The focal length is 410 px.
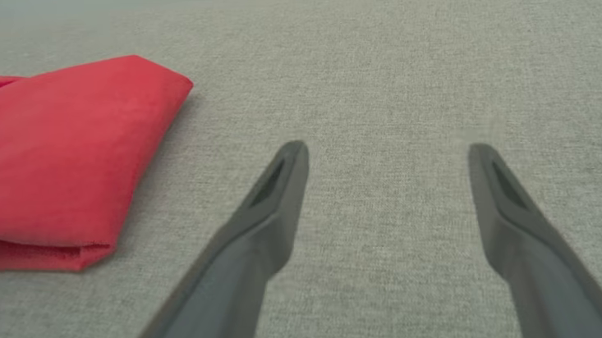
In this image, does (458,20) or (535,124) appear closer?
(535,124)

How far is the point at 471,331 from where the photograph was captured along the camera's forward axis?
0.141 meters

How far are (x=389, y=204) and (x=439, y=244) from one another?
29mm

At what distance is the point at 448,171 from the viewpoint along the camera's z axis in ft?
0.602

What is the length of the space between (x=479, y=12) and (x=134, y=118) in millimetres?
242

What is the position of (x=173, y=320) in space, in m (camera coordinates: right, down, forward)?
(-0.020, 0.024, 0.072)

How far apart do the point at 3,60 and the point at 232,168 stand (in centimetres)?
32.4

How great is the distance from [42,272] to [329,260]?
0.136 metres

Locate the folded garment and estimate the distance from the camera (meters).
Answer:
(28, 154), 0.204 meters

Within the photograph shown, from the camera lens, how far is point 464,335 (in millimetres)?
141

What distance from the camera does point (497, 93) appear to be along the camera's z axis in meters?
0.210

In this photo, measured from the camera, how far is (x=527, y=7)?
269 millimetres

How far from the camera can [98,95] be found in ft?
0.778

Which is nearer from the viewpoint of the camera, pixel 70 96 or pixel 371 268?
pixel 371 268

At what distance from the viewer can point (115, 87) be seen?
9.48 inches

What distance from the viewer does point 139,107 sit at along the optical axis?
23.2 cm

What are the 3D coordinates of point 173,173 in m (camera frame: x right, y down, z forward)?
(-0.066, 0.001, 0.230)

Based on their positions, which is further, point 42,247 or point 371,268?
point 42,247
